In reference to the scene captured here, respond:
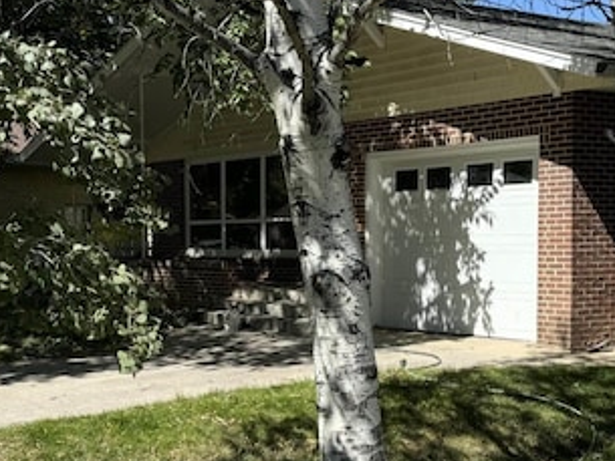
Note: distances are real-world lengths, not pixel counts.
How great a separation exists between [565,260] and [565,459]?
356cm

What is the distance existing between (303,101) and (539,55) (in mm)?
6121

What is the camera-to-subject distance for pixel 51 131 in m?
5.05

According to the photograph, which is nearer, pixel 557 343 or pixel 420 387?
pixel 420 387

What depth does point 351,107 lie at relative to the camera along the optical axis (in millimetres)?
15232

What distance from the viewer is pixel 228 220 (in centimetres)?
1814

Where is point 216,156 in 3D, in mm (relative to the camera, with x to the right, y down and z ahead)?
(-1494, -1219, 18331)

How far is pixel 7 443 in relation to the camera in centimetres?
877

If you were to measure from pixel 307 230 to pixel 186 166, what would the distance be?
42.2 feet

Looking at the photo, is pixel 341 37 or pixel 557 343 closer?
pixel 341 37

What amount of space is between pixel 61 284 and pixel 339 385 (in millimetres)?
2083

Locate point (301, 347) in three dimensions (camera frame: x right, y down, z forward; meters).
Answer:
(-0.08, 1.46, 13.84)

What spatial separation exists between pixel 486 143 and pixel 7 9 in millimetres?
6742

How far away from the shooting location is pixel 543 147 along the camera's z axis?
1290cm

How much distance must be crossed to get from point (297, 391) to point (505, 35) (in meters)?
4.84

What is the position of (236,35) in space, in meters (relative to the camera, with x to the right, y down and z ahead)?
(-0.60, -1.66, 9.56)

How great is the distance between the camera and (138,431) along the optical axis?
30.2 feet

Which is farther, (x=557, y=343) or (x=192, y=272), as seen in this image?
(x=192, y=272)

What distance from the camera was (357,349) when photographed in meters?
6.48

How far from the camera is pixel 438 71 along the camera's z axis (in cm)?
1418

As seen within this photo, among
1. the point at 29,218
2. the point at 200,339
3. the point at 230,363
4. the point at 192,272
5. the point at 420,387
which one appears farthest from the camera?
the point at 192,272

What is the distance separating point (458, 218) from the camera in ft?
46.6

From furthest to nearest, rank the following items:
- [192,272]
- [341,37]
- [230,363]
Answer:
1. [192,272]
2. [230,363]
3. [341,37]
